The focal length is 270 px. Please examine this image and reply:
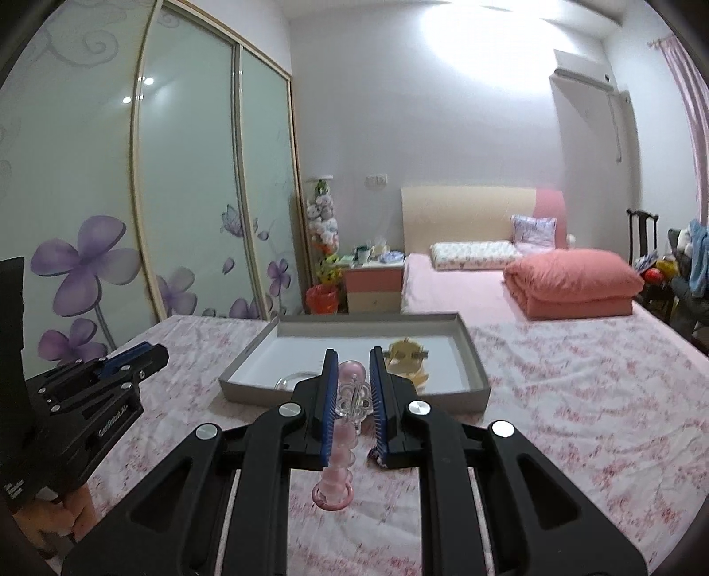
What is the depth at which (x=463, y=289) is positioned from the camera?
56.13 inches

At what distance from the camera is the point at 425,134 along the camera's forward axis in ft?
6.35

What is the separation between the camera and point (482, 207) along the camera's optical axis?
6.412 feet

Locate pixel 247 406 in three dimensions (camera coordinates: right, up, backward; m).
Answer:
(-0.134, -0.149, -0.303)

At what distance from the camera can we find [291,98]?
6.650 feet

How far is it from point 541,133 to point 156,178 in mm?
2737

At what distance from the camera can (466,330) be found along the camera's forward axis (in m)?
0.37

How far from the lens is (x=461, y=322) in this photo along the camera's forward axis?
1.344ft

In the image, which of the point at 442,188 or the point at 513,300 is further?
the point at 442,188

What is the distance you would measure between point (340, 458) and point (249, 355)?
0.33m

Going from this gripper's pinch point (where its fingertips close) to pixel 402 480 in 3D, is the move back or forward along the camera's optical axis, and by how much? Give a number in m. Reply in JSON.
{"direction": "forward", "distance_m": 0.064}

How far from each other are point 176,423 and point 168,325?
1.291 ft

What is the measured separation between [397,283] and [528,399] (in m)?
1.76

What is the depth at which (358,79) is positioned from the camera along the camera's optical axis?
1880mm

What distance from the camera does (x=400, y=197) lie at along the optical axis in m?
2.14

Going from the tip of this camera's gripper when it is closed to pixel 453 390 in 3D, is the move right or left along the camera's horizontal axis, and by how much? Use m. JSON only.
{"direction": "right", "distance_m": 0.119}

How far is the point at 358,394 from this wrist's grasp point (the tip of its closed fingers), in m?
0.02

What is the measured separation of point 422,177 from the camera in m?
2.05

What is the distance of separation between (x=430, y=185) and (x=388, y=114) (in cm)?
71.1

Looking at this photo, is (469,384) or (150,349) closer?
(150,349)

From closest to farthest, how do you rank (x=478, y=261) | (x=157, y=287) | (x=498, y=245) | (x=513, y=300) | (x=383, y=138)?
(x=157, y=287), (x=513, y=300), (x=478, y=261), (x=498, y=245), (x=383, y=138)

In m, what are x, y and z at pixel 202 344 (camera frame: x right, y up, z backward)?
(-0.296, -0.111, -0.467)

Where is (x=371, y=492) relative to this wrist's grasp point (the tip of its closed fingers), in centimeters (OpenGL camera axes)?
(1.3, -13.7, -5.5)

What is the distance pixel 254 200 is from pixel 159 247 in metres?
0.81

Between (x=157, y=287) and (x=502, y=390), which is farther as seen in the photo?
(x=157, y=287)

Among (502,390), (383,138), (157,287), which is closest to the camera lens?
(502,390)

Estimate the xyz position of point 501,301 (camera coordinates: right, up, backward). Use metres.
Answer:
(0.738, -0.071, -1.228)
